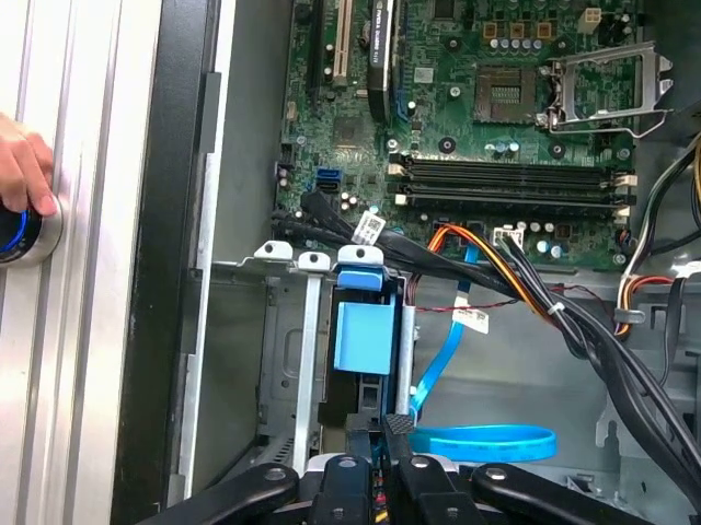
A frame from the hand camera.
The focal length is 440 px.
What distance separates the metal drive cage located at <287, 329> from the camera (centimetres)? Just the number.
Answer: 32.6
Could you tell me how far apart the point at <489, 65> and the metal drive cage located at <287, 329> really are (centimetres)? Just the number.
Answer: 24.0
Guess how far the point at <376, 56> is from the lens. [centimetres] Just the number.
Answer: 24.5
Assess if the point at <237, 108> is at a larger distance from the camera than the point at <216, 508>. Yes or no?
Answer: Yes.
